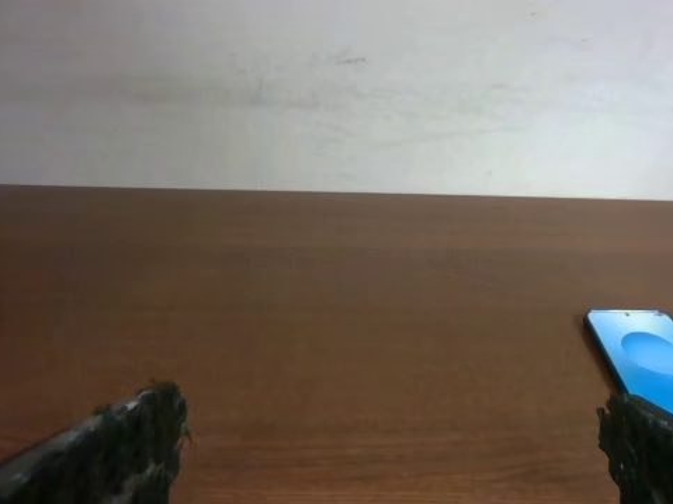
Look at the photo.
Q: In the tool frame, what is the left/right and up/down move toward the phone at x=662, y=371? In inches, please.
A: The in-plane displacement from the gripper axis to the phone at x=662, y=371 amounts to 7.6 in right and 6.1 in down.
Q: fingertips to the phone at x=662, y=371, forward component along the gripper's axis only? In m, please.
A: For the fingertips to be even with the phone at x=662, y=371, the arm must advance 0.194 m.
